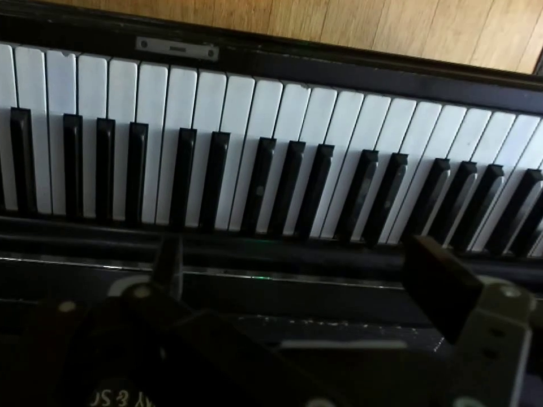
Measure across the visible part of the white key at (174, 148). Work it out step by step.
Actual size ≈ 14.6 cm
Opposite edges: (165, 224), (184, 68)
Size in pixels = sqrt((184 - 165)^2 + (224 - 68)^2) = 157 px
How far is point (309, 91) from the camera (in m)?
0.345
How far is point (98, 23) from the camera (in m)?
0.337
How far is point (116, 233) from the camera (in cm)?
38.1
